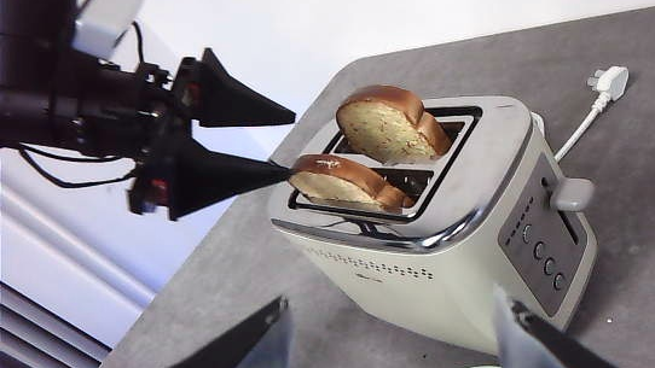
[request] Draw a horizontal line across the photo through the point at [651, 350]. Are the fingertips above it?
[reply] yes
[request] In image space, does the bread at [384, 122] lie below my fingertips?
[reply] no
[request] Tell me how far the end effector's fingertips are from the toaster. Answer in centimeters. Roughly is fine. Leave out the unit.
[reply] 24
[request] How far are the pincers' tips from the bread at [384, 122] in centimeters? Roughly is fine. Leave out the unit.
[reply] 33
